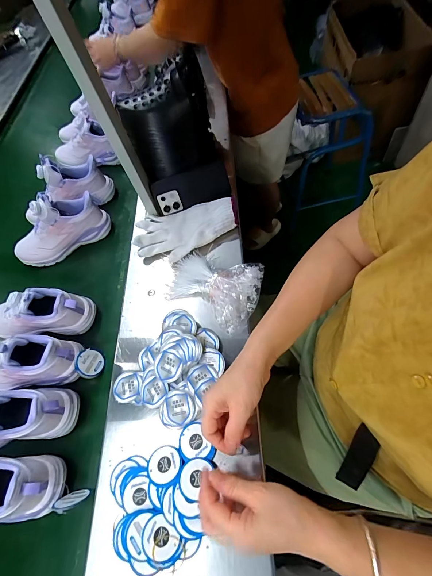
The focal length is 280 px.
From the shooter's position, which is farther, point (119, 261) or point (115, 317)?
point (119, 261)

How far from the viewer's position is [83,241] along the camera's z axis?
65.0 cm

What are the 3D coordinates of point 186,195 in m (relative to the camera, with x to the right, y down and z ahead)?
(-0.064, -0.200, 0.612)

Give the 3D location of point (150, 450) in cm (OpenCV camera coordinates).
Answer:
(-9.4, 23.4, 40.8)

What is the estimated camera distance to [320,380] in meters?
0.471

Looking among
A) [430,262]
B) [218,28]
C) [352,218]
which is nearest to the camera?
[430,262]

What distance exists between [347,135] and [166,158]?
78.6 cm

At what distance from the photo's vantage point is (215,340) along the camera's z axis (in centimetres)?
46.1

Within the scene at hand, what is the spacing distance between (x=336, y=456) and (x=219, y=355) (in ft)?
0.811

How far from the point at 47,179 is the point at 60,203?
7.4cm

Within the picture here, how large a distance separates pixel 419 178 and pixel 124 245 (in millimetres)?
565

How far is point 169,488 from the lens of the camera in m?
0.373

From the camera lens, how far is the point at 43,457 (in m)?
0.434

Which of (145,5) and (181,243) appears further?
(145,5)

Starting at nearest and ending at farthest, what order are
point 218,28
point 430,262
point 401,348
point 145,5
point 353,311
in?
1. point 430,262
2. point 401,348
3. point 353,311
4. point 218,28
5. point 145,5

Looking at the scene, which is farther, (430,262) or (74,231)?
(74,231)

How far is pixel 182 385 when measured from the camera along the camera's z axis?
432 millimetres

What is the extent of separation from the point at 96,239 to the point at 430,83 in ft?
4.170

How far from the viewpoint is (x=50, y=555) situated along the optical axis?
39.3 centimetres

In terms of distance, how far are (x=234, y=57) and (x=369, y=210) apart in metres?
0.773

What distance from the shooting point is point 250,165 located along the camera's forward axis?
1.044m

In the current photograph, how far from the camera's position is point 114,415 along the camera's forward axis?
0.443 meters

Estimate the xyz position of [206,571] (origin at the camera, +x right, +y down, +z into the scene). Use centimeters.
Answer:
(-1.1, 33.4, 33.5)
